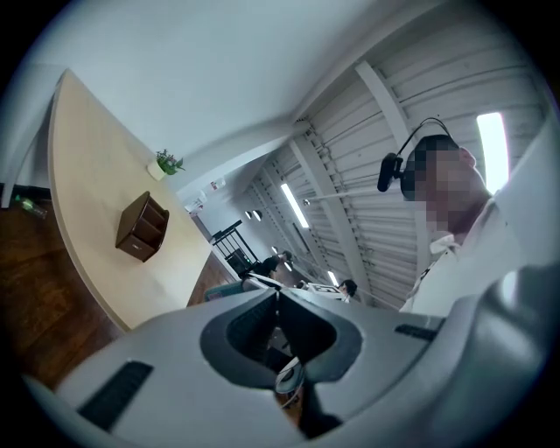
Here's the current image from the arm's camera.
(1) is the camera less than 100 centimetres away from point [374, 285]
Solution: no
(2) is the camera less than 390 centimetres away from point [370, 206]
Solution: yes
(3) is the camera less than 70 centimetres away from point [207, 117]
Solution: no
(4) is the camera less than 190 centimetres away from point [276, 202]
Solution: no
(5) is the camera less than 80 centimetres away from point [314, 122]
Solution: no
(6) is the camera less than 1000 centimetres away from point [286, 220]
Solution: yes
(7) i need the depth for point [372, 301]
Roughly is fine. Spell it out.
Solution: three hundred twenty-one centimetres
